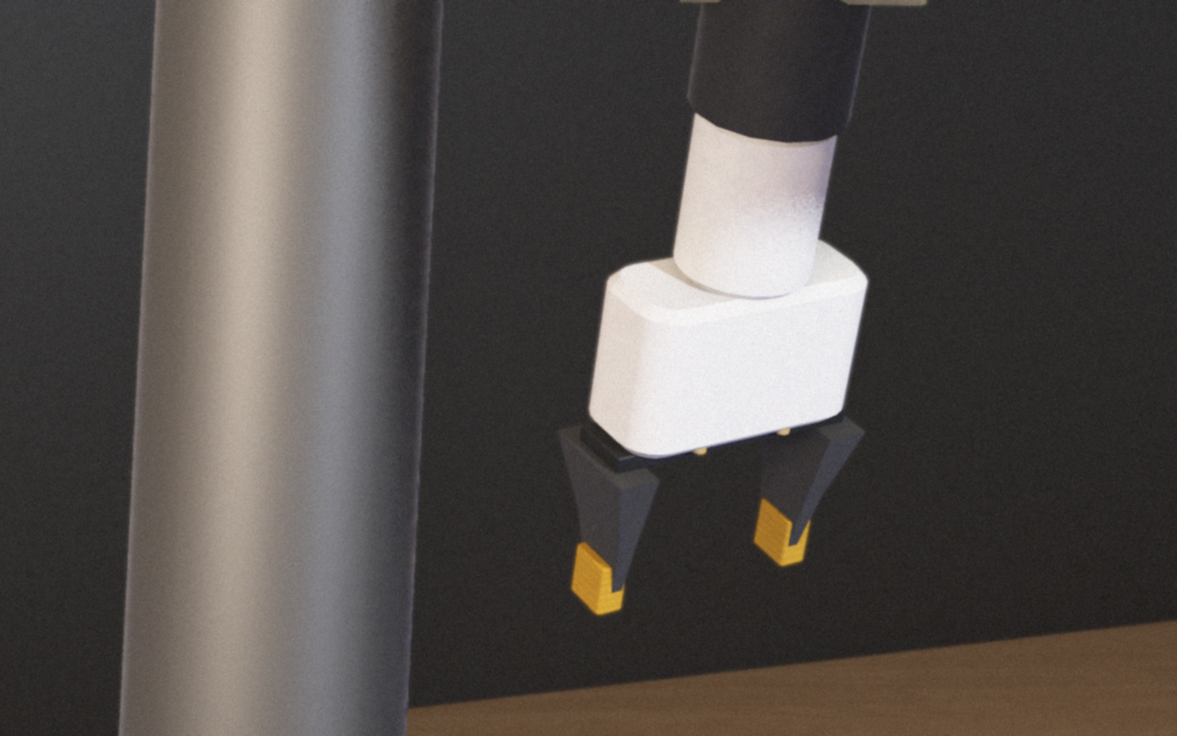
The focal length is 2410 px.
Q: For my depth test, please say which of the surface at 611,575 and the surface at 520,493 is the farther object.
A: The surface at 520,493
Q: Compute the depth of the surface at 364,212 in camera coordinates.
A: Roughly 41.5 centimeters
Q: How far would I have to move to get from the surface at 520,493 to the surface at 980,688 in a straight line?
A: Roughly 90.0 centimeters
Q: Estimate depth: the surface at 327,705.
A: Roughly 41.4 centimeters
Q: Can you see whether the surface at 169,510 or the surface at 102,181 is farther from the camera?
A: The surface at 102,181
